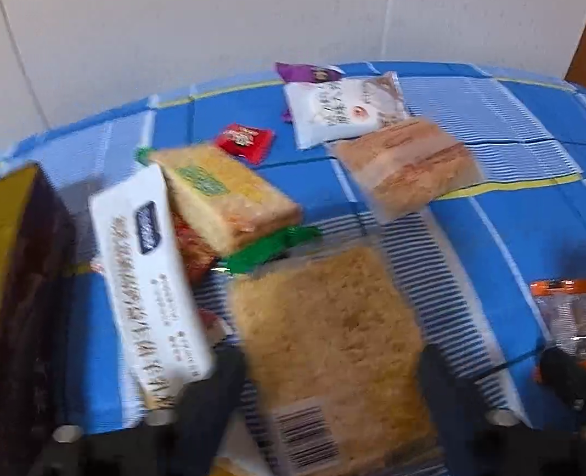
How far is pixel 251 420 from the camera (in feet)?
0.408

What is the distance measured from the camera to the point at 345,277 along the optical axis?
5.63 inches

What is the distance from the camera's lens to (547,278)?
0.155 metres

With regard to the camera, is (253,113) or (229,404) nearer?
(229,404)

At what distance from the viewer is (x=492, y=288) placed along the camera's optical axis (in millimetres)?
155

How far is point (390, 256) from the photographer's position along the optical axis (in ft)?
0.558

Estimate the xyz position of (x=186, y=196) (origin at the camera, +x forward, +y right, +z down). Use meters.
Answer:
(0.160, -0.053, -0.021)

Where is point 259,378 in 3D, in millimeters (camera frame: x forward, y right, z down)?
(118, -13, 52)

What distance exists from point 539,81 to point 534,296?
332mm

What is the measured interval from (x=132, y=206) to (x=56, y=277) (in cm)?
6.7

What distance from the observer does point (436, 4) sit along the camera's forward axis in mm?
292

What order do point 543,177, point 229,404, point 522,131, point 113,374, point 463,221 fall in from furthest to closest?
point 522,131, point 543,177, point 463,221, point 113,374, point 229,404

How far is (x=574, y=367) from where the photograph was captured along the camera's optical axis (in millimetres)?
100

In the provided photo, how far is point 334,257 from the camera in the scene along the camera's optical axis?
149mm

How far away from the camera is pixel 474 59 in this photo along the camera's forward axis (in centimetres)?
35.8

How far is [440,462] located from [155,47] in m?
0.389

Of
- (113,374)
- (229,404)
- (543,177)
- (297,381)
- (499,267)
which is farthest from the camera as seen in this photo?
(543,177)

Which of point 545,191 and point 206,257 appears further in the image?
point 545,191

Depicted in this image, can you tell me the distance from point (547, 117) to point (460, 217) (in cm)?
21.0

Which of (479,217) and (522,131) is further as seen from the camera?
(522,131)

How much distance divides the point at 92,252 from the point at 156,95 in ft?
0.581

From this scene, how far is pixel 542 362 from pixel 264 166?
7.77 inches

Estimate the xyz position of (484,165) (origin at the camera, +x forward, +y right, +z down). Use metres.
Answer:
(0.210, 0.137, -0.055)
